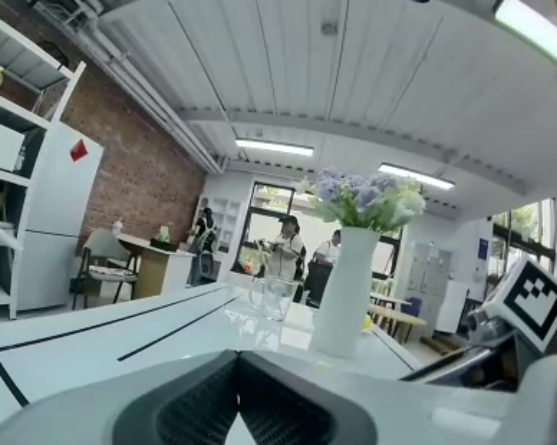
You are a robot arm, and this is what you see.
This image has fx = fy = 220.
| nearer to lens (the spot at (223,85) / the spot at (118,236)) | The spot at (118,236) |
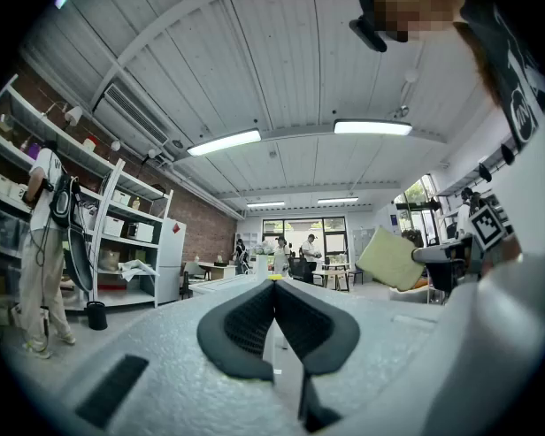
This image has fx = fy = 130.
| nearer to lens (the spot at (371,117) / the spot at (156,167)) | The spot at (371,117) |
